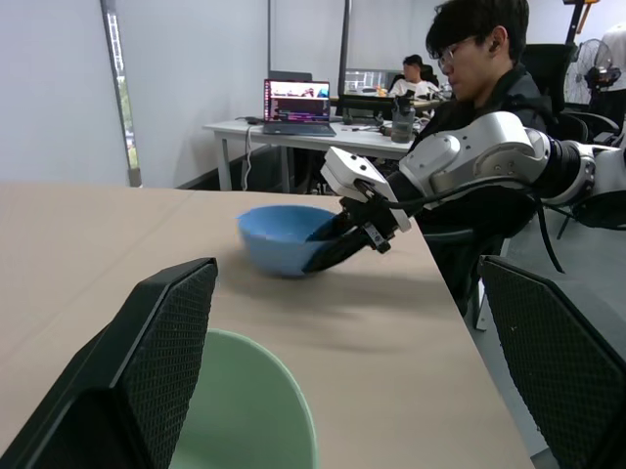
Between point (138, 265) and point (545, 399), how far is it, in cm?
~45.8 cm

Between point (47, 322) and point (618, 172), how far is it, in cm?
~54.3 cm

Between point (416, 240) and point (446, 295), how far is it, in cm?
~13.8 cm

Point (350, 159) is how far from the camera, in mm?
~372 mm

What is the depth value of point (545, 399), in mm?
~73 mm

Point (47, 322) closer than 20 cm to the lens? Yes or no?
no

